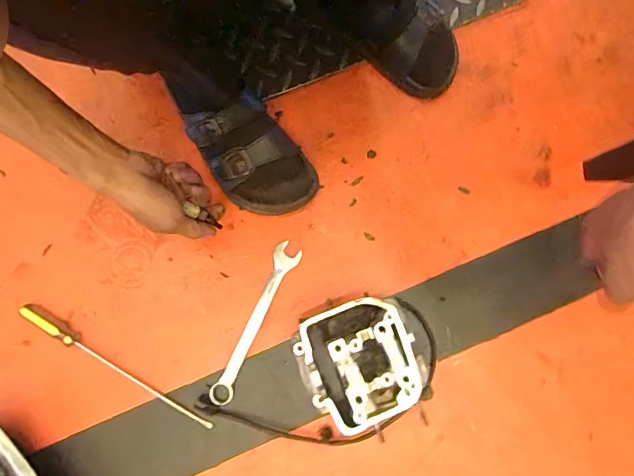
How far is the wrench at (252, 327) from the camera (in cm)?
48.8
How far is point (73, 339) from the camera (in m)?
0.469
